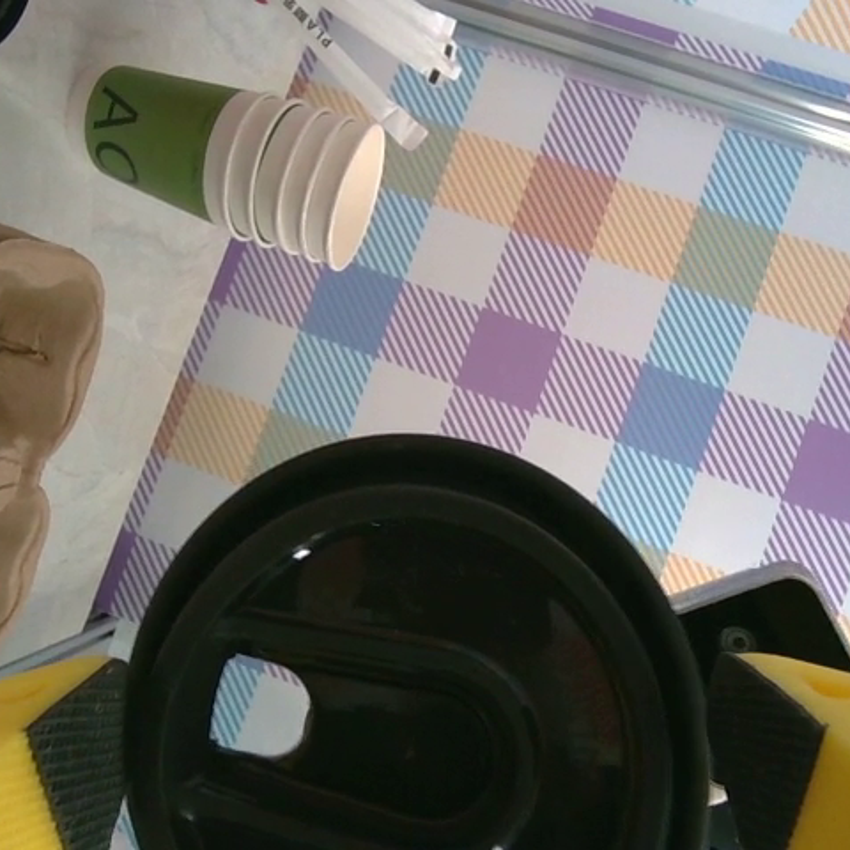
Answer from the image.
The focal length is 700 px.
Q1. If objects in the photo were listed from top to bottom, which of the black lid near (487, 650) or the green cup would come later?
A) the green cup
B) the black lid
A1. B

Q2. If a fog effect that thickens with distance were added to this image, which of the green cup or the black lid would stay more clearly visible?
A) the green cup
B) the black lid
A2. B

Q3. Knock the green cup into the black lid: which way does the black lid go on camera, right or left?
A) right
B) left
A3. A

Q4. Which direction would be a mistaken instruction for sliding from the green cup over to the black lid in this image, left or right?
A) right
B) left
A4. B

